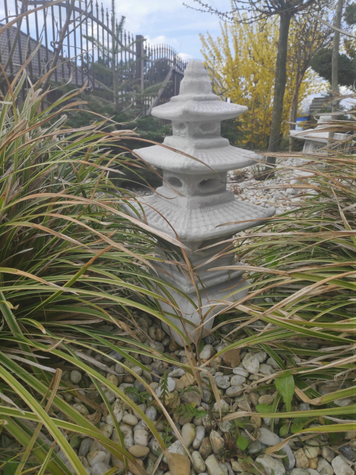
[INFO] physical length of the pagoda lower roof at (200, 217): 0.38m
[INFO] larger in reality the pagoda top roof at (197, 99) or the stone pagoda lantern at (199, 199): the stone pagoda lantern
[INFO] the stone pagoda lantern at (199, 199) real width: 0.37m
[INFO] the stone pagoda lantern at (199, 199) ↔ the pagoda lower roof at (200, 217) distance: 0.06m
